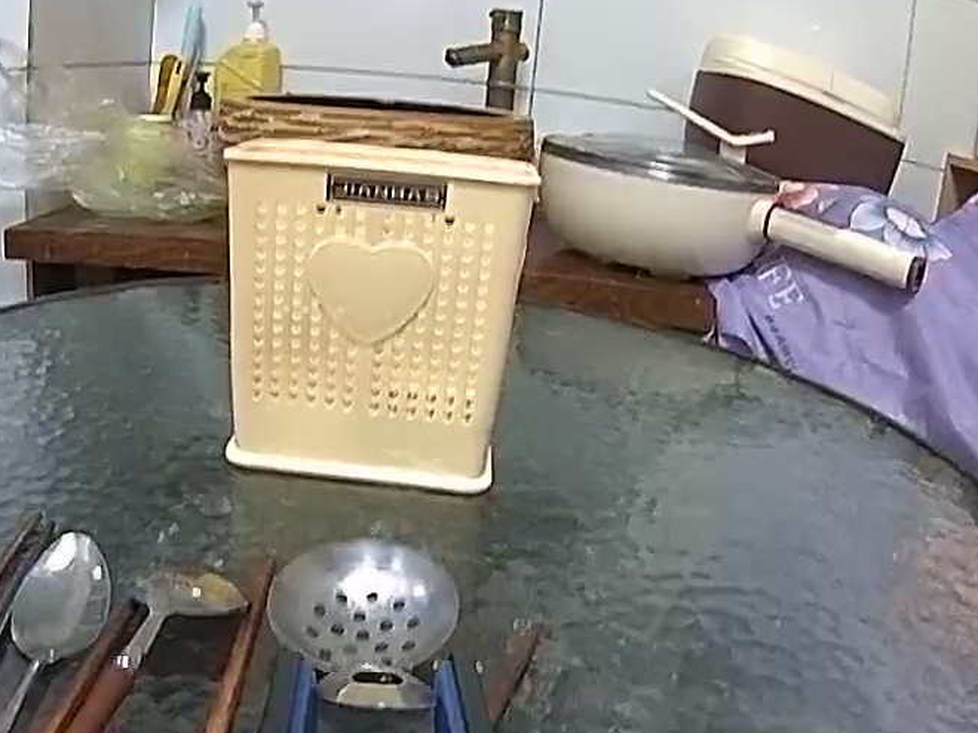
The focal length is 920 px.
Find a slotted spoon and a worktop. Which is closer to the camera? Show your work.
Slotted spoon: at (365, 606), depth ≈ 31.8 cm
Worktop: at (788, 554), depth ≈ 42.0 cm
Compare the depths: 31.8 < 42.0
Closer to the camera: slotted spoon
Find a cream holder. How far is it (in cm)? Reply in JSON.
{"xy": [380, 316], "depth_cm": 42.8}
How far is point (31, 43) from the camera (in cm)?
96.7
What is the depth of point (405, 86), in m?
1.320
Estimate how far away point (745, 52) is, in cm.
105.3
